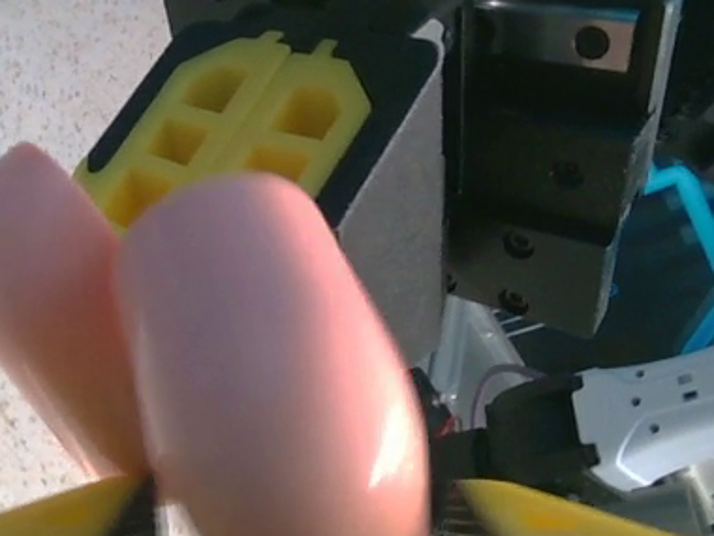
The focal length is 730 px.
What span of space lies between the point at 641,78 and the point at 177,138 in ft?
0.258

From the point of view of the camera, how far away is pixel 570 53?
129mm

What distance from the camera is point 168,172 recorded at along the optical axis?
0.367 feet

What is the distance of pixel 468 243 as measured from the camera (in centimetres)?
15.2

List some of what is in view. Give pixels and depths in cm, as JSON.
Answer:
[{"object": "rounded case", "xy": [258, 399], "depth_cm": 6.4}]

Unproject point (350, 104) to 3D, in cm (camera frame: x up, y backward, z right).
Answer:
(2.5, -11.0, -0.1)

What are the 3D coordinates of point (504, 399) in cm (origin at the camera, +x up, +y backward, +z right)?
(-8.6, -49.5, 9.6)

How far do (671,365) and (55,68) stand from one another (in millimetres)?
388

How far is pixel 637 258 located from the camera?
2.480 feet

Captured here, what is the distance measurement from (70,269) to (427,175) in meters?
0.062

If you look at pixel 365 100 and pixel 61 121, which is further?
pixel 61 121

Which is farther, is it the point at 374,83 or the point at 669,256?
the point at 669,256

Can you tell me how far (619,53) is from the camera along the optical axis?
0.411 ft

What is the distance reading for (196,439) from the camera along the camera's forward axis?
0.065m

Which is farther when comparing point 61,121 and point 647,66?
point 61,121

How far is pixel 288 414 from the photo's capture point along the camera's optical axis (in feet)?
0.211

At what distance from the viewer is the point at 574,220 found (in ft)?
0.461

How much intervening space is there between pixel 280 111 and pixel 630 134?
2.36 inches
